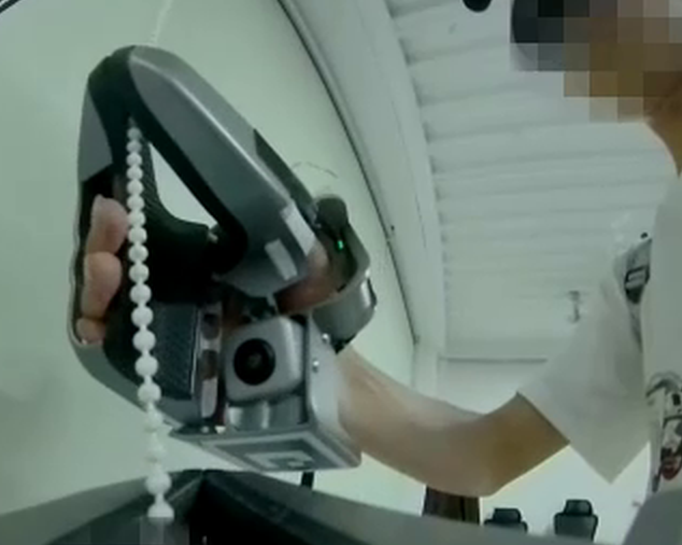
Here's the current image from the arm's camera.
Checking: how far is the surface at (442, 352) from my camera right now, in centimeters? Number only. 367.5
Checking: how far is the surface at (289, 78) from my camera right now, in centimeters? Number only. 83.7
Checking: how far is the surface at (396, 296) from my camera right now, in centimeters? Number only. 219.3
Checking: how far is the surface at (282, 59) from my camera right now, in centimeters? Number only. 82.1
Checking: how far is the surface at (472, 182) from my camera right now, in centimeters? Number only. 198.8
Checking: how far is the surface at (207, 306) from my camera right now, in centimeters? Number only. 13.8
